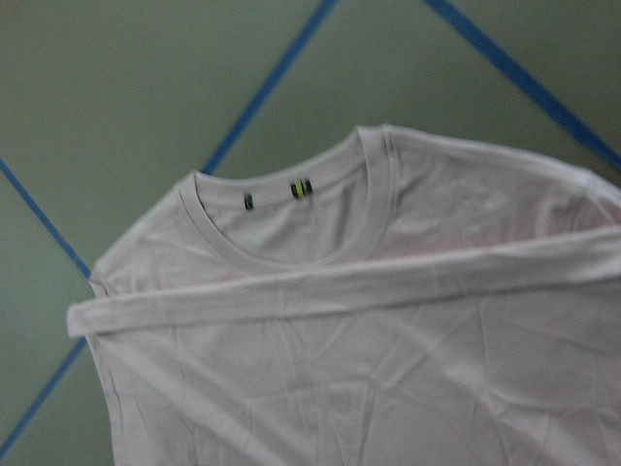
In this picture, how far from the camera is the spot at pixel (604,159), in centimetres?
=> 27.7 centimetres
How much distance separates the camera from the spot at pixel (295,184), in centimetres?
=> 36.0 centimetres
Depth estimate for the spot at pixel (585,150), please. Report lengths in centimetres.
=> 28.1 centimetres
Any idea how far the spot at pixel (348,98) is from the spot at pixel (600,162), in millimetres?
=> 172 millimetres
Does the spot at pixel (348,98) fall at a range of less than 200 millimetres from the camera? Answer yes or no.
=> No
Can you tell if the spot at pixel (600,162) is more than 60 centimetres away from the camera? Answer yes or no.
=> No
